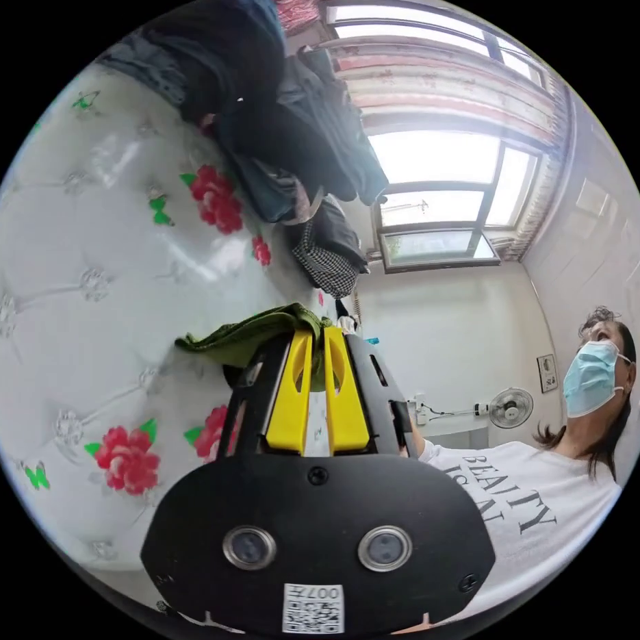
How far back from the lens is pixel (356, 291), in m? Its depth is about 2.637 m.
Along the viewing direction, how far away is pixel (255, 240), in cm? Its depth is about 46.1 cm.
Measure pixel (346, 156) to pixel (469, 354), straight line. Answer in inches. It's about 97.4 in.
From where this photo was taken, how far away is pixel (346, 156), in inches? Around 13.2 in.
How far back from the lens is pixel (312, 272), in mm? Around 711 mm.
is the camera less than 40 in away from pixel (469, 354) no
